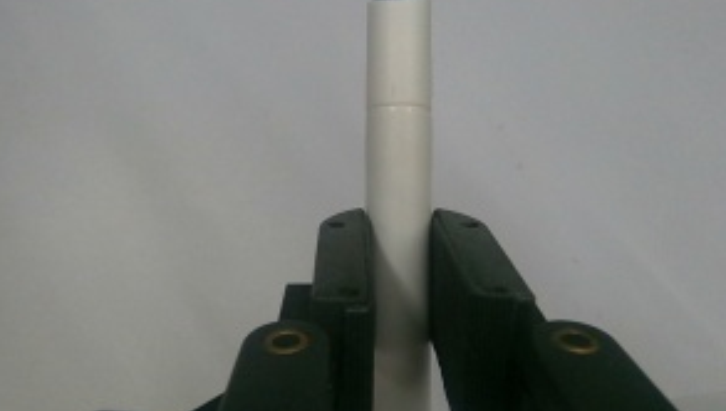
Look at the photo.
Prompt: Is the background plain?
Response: Yes, it's plain.

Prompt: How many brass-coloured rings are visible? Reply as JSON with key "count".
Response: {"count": 2}

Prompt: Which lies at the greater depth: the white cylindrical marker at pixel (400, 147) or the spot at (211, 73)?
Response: the spot at (211, 73)

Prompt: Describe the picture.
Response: A dark gripper holds a white, pen-like cylinder upright between its jaws against a pale grey background.

